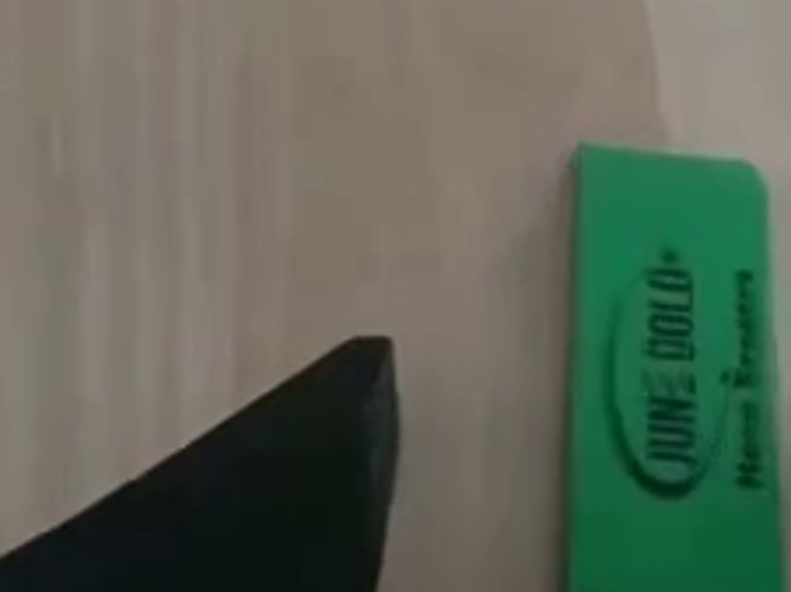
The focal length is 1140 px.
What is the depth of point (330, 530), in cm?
8.3
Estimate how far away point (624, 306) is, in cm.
11.2
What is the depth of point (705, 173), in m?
0.122
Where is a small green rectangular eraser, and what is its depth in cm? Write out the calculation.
Position in the image: (673, 355)
Edge pixels: (572, 380), (775, 380)
Apparent size = 775 - 572 = 203 px
Physical size ~ 2.0 cm
Depth = focal length * physical size / apparent size = 1140 * 2.0 / 203 = 11.2 cm
